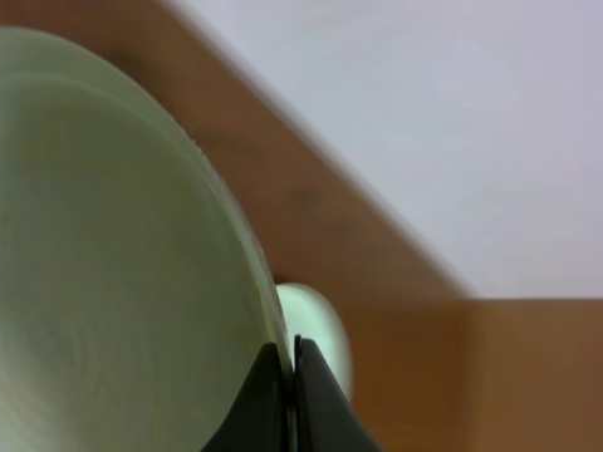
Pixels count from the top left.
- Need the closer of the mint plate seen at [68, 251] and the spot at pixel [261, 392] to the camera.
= spot at pixel [261, 392]
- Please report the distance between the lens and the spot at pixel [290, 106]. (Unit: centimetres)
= 47.3
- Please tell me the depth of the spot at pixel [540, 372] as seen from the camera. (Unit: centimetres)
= 75.1
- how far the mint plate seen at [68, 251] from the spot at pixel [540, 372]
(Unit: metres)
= 0.842
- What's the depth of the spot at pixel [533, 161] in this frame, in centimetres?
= 48.1
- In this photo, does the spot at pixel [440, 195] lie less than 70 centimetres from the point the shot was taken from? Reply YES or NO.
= YES.
